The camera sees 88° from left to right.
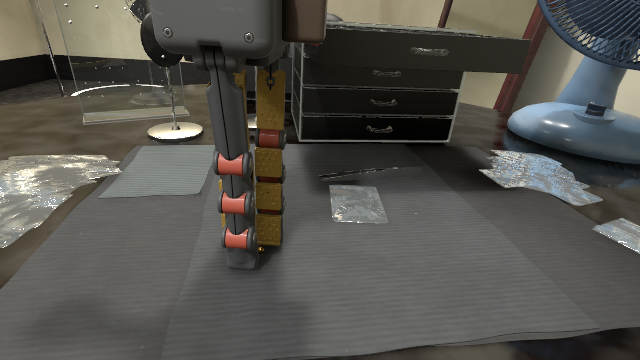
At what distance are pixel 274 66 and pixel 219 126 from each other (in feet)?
0.216

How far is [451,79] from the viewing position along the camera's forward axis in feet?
1.520

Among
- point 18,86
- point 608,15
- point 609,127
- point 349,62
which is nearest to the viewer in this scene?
point 349,62

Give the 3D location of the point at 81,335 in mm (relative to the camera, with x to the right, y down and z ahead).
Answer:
(-128, 84, 178)

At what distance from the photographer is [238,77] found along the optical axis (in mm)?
215

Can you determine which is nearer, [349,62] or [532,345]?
[532,345]

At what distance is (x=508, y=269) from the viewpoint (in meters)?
0.246

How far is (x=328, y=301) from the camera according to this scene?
20.9cm

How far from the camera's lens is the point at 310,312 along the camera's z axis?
7.88 inches

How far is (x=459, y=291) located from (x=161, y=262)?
0.675 ft

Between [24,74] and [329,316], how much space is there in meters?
5.170

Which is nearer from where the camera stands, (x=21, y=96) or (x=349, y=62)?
(x=349, y=62)

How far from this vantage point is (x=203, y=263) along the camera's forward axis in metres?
0.233

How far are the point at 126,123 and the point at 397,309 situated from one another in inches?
18.83

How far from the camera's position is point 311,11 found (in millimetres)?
159

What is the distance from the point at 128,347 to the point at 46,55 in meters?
5.416

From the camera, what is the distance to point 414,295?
218 millimetres

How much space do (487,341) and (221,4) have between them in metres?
0.219

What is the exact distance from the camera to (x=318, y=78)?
437 millimetres

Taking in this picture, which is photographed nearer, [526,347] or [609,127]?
[526,347]

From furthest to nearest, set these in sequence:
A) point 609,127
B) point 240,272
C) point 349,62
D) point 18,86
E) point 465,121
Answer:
point 18,86 > point 465,121 > point 609,127 > point 349,62 > point 240,272

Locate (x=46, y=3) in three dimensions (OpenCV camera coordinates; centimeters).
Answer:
(-321.0, -207.1, 389.7)

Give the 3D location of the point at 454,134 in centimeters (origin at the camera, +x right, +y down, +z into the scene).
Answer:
(22.1, -7.5, 54.6)
